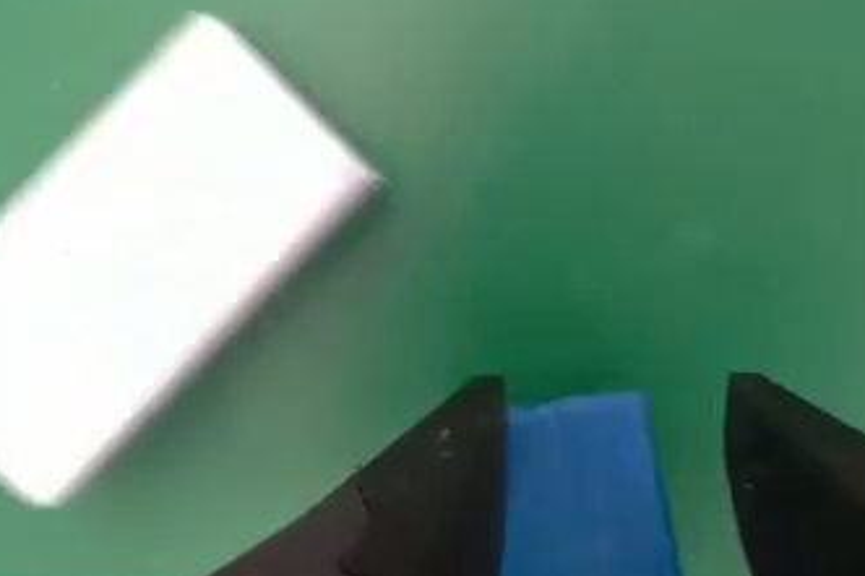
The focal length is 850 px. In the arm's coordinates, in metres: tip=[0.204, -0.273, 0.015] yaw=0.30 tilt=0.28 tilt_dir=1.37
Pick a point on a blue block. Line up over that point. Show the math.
Blue block: pixel (592, 553)
Spot straight below the gripper: (613, 426)
Gap right in the picture ≈ -0.005 m
Gap up in the picture ≈ -0.012 m
Picture right, in the arm's axes = (cos(yaw), sin(yaw)) = (cos(0.30), sin(0.30)) = (0.955, 0.296)
Picture up, in the arm's axes = (-sin(yaw), cos(yaw)) = (-0.296, 0.955)
Move = gap right × picture right + gap up × picture up = -0.005 × (0.955, 0.296) + (-0.012) × (-0.296, 0.955) = (-0.001, -0.013) m
Target = tip + move = (0.204, -0.273) + (-0.001, -0.013) = (0.203, -0.286) m
Length of the move = √((-0.001)² + (-0.013)²) = 0.013 m
Lined up to begin with (within 0.02 m)? 0.013 < 0.02, so yes
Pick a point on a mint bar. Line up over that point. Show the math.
Mint bar: pixel (113, 298)
Spot straight below the gripper: (613, 426)
Gap right in the picture ≈ -0.061 m
Gap up in the picture ≈ 0.018 m
Picture right, in the arm's axes = (cos(yaw), sin(yaw)) = (cos(0.30), sin(0.30)) = (0.955, 0.296)
Picture up, in the arm's axes = (-sin(yaw), cos(yaw)) = (-0.296, 0.955)
Move = gap right × picture right + gap up × picture up = -0.061 × (0.955, 0.296) + 0.018 × (-0.296, 0.955) = (-0.064, -0.001) m
Target = tip + move = (0.204, -0.273) + (-0.064, -0.001) = (0.140, -0.274) m
Length of the move = √((-0.064)² + (-0.001)²) = 0.064 m
Lined up to begin with (within 0.02 m)? 0.064 ≥ 0.02, so no
